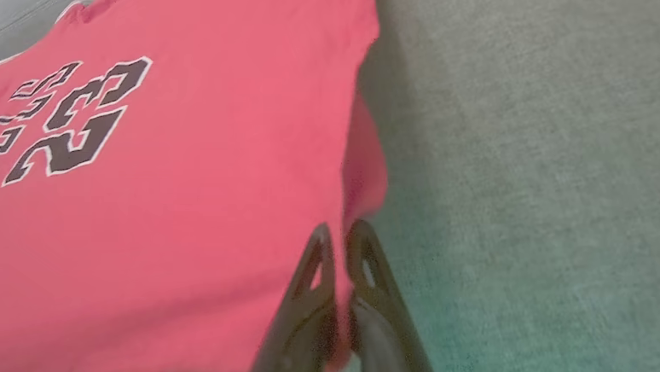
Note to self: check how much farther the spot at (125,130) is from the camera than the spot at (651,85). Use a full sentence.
Along the viewing axis, the spot at (125,130) lies beyond the spot at (651,85) by 6.5 centimetres.
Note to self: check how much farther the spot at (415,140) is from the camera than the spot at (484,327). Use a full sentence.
Along the viewing axis, the spot at (415,140) lies beyond the spot at (484,327) by 3.6 centimetres.
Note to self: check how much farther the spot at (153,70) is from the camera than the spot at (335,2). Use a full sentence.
Along the viewing axis, the spot at (153,70) lies beyond the spot at (335,2) by 4.0 centimetres.
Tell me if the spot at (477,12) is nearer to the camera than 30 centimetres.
yes
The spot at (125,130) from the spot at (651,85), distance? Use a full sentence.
A string stretched from the spot at (125,130) to the spot at (651,85) would measure 23.0 centimetres.
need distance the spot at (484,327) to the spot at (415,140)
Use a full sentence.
Between the spot at (484,327) and the spot at (415,140), the distance is 7.6 centimetres.
